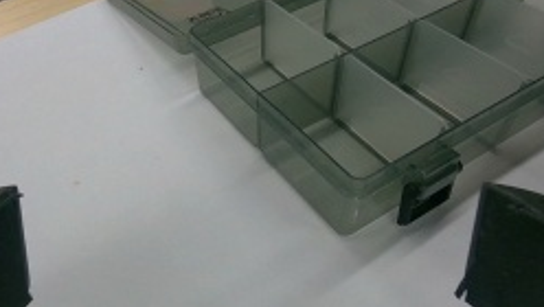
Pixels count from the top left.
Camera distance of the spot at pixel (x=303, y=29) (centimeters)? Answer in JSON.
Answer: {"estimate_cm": 25.4}
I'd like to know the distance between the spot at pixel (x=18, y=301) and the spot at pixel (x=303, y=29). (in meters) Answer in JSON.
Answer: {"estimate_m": 0.204}
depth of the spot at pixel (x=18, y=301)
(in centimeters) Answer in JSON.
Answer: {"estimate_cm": 8.2}
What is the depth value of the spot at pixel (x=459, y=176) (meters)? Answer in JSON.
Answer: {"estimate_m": 0.243}
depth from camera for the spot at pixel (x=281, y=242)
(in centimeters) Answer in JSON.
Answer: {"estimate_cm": 21.5}
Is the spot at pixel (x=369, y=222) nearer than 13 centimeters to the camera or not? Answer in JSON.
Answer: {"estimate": false}
